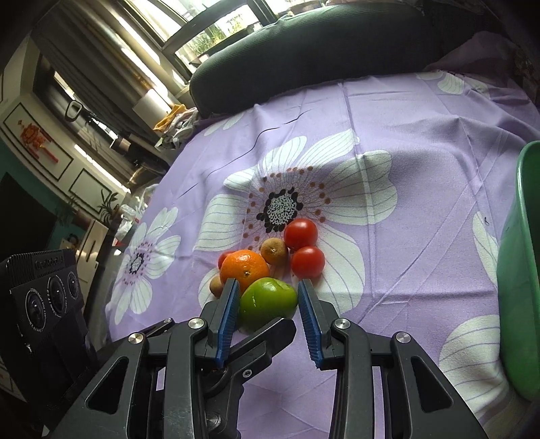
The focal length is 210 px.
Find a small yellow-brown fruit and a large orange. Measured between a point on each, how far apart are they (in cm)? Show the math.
Small yellow-brown fruit: pixel (274, 250), depth: about 18.5 cm
Large orange: pixel (246, 265), depth: about 16.9 cm
Offset in the image plane: about 2.6 cm
Depth offset = 18.5 - 16.9 = 1.6 cm
Distance = sqrt(offset in the image plane^2 + depth offset^2) = sqrt(2.6^2 + 1.6^2) = 3.1 cm
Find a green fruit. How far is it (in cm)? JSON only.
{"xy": [267, 299], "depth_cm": 12.0}
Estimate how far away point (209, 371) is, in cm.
7.2
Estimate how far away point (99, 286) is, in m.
1.402
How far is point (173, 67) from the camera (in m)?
0.905
